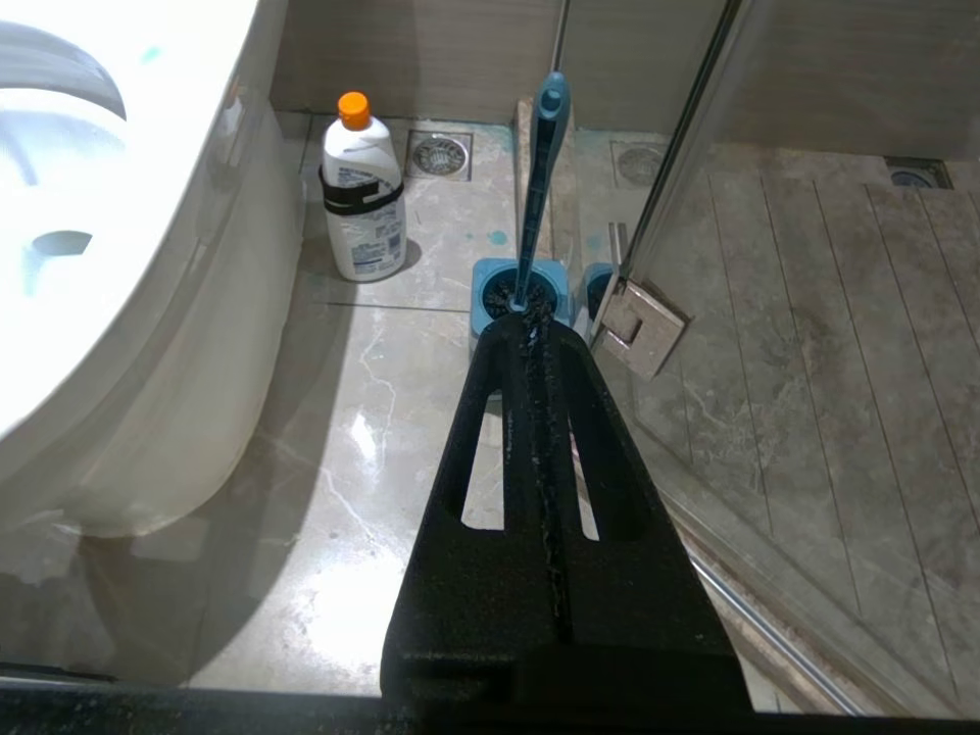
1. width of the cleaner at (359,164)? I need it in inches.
3.4 inches
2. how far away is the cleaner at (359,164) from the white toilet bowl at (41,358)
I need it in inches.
15.8 inches
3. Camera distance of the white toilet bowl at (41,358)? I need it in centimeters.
35.3 centimeters
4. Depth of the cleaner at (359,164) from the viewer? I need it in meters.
0.677 meters
